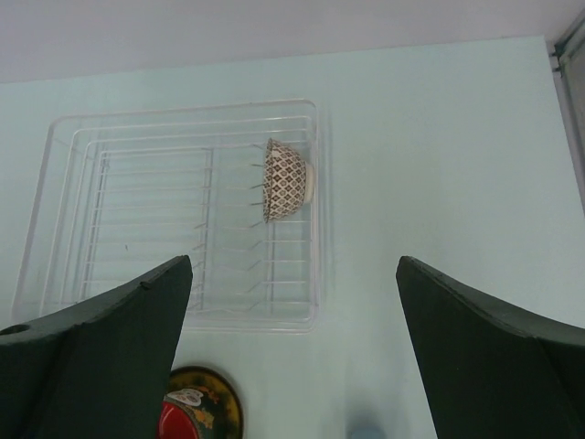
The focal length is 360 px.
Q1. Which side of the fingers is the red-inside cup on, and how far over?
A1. Left by 5 in

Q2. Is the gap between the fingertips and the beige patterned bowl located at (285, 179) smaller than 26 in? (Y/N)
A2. Y

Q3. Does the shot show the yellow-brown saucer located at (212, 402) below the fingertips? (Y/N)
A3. Y

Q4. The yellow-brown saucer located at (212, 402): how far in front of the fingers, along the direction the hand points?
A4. Around 1 in

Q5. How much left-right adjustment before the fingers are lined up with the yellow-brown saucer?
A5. Left by 4 in

